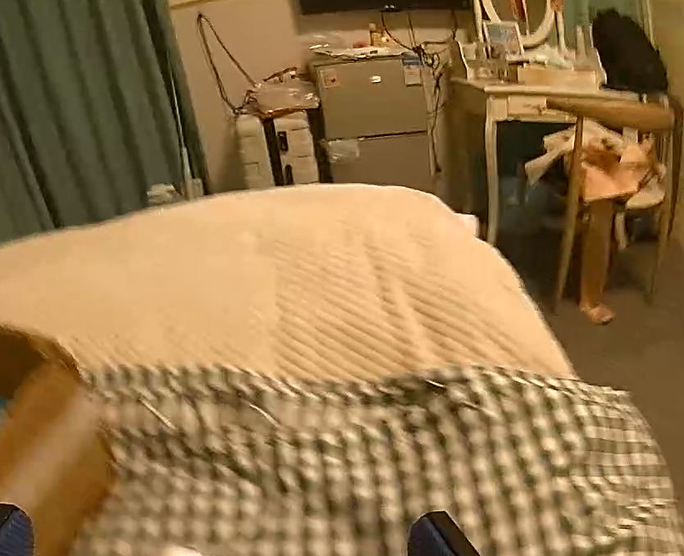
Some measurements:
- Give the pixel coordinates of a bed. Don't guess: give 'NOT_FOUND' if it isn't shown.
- x=289, y=265
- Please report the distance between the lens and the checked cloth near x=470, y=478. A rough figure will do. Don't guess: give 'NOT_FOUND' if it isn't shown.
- ~33 cm
